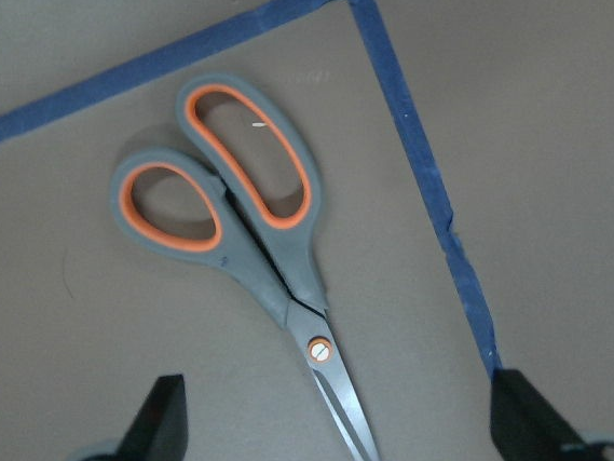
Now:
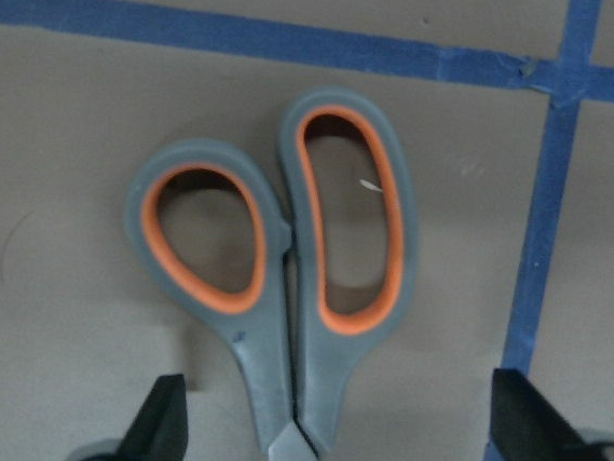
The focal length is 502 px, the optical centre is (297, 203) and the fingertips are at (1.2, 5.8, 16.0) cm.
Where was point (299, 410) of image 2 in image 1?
[291, 290]
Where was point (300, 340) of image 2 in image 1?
[265, 245]
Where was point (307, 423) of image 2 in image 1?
[301, 297]
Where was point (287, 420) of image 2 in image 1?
[287, 300]
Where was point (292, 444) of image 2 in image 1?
[301, 315]
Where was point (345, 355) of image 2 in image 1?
[298, 241]
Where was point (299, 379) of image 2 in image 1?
[279, 269]
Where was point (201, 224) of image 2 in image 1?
[166, 203]
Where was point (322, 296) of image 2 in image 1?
[263, 210]
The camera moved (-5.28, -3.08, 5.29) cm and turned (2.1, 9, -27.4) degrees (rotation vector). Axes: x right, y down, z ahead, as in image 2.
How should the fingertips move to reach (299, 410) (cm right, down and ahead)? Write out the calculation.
Match in image 1: (291, 290)
Lens distortion: small
Without the rotation = (291, 290) rotated by (-2.1, -9, 27.4) degrees = (169, 279)
Disparity in y = 279 - 410 = -131 px
Pixels from centre = 279 - 203 = 76 px
Depth = (focal length * move down - pixels from centre * move ahead) / disparity = (502 * (-3.08) - 76 * 5.29) / (-131) = (-1546.16 - 402.04) / (-131) = -1948.2 / (-131) = 14.9 cm
Right of the camera = (x - centre x) * depth / focal length = (299 - 297) * 14.9 / 502 = 0.1 cm
Down from the camera = (y - centre y) * depth / focal length = (410 - 203) * 14.9 / 502 = 6.1 cm
Offset = (right, down, depth) - fingertips = (0.1, 6.1, 14.9) - (1.2, 5.8, 16.0) = (-1.1, 0.3, -1.1) cm
Between the fingers? yes
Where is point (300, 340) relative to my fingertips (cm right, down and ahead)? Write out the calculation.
Match in image 1: (265, 245)
Lens distortion: small
Without the rotation = (265, 245) rotated by (-2.1, -9, 27.4) degrees = (166, 225)
Disparity in x = 166 - 300 = -134 px
Pixels from centre = 166 - 297 = -131 px
Depth = (focal length * move right - pixels from centre * move ahead) / disparity = (502 * (-5.28) - (-131) * 5.29) / (-134) = (-2650.56 - (-692.99)) / (-134) = -1957.57 / (-134) = 14.6 cm
Right of the camera = (x - centre x) * depth / focal length = (300 - 297) * 14.6 / 502 = 0.1 cm
Down from the camera = (y - centre y) * depth / focal length = (340 - 203) * 14.6 / 502 = 4.0 cm
Offset = (right, down, depth) - fingertips = (0.1, 4.0, 14.6) - (1.2, 5.8, 16.0) = (-1.1, -1.8, -1.4) cm
Between the fingers? no
